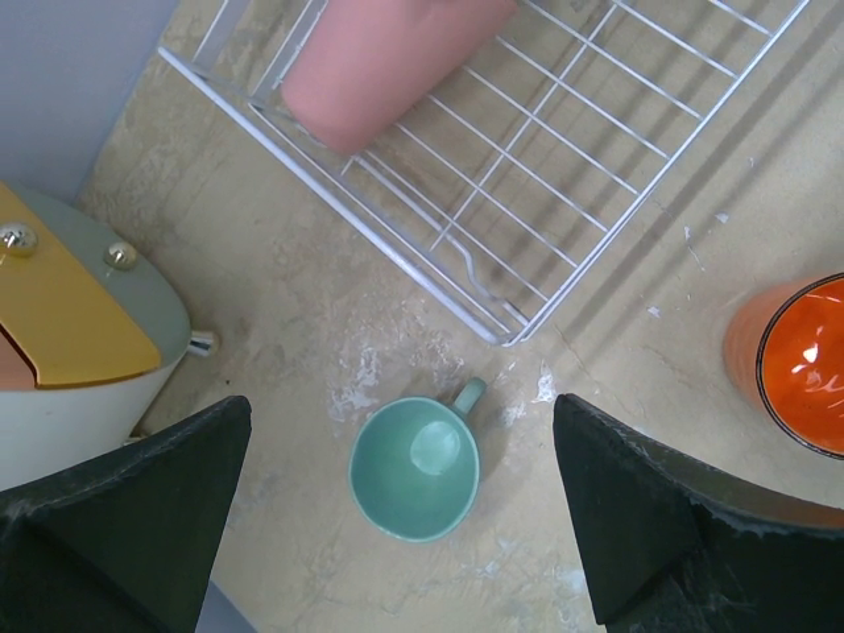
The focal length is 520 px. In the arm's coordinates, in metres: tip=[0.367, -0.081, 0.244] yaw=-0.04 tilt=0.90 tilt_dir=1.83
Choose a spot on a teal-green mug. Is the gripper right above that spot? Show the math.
Teal-green mug: at (413, 470)
Spot straight below the gripper: (525, 359)
Gap right in the picture: about -0.082 m
Gap up in the picture: about -0.083 m
Picture right, in the arm's axes = (cos(yaw), sin(yaw)) = (cos(-0.04), sin(-0.04)) = (0.999, -0.040)
Picture up, in the arm's axes = (-sin(yaw), cos(yaw)) = (0.040, 0.999)
Move = gap right * picture right + gap up * picture up = -0.082 * (0.999, -0.040) + (-0.083) * (0.040, 0.999) = (-0.085, -0.080) m
Goal = tip + move = (0.367, -0.081) + (-0.085, -0.080) = (0.282, -0.161) m
Distance to move = sqrt((-0.085)^2 + (-0.080)^2) = 0.117 m
Lined up (within 0.02 m)? 0.117 >= 0.02, so no
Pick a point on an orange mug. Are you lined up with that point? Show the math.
Orange mug: at (791, 364)
Spot straight below the gripper: (525, 359)
Gap right in the picture: about 0.161 m
Gap up in the picture: about 0.000 m
Picture right, in the arm's axes = (cos(yaw), sin(yaw)) = (cos(-0.04), sin(-0.04)) = (0.999, -0.040)
Picture up, in the arm's axes = (-sin(yaw), cos(yaw)) = (0.040, 0.999)
Move = gap right * picture right + gap up * picture up = 0.161 * (0.999, -0.040) + 0.000 * (0.040, 0.999) = (0.161, -0.006) m
Goal = tip + move = (0.367, -0.081) + (0.161, -0.006) = (0.528, -0.087) m
Distance to move = sqrt(0.161^2 + (-0.006)^2) = 0.161 m
Lined up (within 0.02 m)? 0.161 >= 0.02, so no
